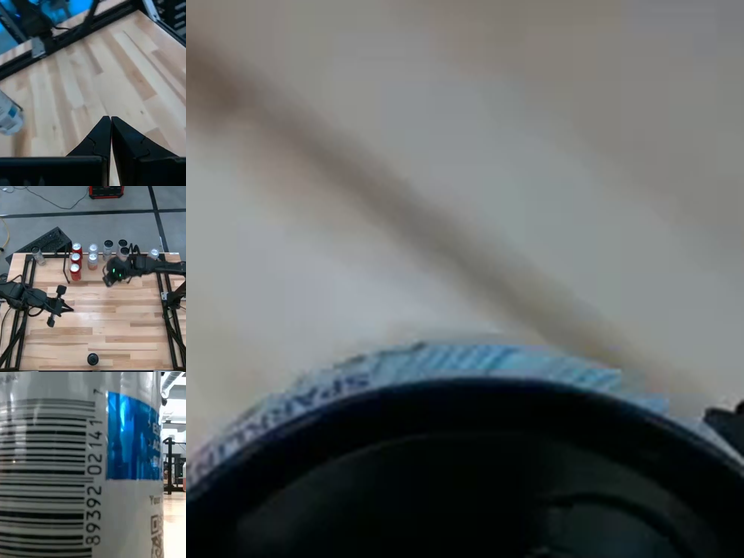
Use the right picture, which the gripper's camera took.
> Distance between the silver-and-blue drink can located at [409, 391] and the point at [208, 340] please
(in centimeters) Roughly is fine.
27cm
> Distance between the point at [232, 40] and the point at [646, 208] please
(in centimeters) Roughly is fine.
14cm
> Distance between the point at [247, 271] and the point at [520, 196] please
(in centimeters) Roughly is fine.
10cm
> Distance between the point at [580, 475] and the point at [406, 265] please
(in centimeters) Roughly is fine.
26cm
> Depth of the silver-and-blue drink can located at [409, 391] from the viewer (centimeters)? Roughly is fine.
8cm
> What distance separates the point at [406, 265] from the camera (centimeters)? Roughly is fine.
33cm
